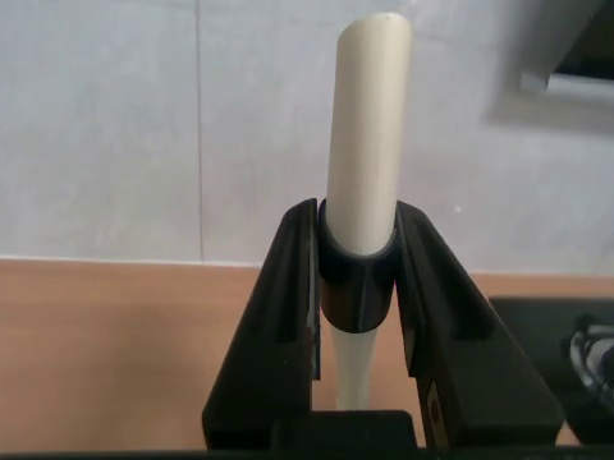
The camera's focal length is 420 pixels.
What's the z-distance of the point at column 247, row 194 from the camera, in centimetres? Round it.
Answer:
Close to 68 centimetres.
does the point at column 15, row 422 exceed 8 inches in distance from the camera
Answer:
Yes.
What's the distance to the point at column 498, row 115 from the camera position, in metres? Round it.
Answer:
The point at column 498, row 115 sits about 0.64 metres away.
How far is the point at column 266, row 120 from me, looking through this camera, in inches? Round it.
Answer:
24 inches.
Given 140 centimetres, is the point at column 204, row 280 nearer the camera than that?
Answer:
Yes.
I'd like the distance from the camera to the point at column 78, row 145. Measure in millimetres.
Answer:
It's 605 millimetres away.
